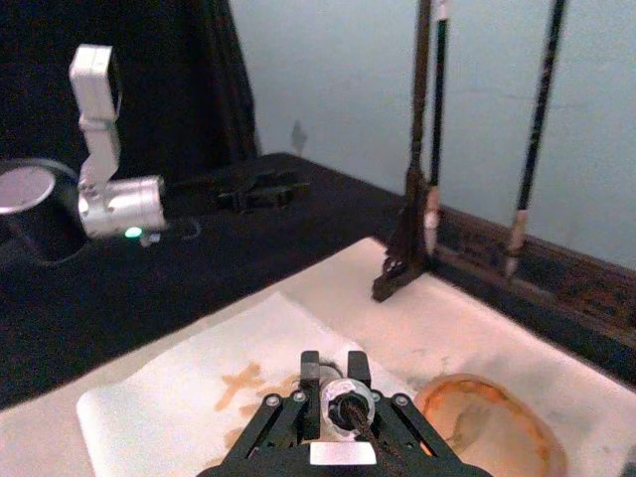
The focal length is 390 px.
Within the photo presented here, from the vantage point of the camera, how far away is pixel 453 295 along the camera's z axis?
1.400 ft

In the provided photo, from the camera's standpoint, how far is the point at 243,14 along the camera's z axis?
0.860 metres

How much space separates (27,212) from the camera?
1.129 ft

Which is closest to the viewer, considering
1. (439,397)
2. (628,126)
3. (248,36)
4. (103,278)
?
(439,397)

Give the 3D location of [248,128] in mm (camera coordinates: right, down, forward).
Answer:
(-174, -288, 1023)

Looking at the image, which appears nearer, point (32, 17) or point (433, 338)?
point (433, 338)

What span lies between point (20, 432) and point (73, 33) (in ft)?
2.473

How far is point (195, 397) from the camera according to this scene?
34.9 centimetres

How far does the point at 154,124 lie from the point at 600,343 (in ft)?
3.032

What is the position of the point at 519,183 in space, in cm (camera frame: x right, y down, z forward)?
(25.2, -6.9, 48.1)

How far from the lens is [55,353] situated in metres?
0.425

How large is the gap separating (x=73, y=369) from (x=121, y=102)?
2.158ft

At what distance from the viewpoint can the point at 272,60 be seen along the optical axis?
0.840m

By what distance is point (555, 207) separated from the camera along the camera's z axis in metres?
0.455

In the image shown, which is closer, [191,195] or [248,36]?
[191,195]

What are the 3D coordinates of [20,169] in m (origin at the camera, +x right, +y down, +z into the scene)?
(-0.279, -0.066, 0.366)

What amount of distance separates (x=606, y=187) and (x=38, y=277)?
0.738 m

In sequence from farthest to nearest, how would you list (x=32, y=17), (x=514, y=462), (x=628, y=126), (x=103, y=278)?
(x=32, y=17) → (x=103, y=278) → (x=628, y=126) → (x=514, y=462)

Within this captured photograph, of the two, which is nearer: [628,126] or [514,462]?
[514,462]

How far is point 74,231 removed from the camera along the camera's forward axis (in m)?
0.381

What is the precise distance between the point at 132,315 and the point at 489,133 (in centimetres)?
49.3

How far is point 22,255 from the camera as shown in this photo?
2.104ft

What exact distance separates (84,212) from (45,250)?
0.194 feet
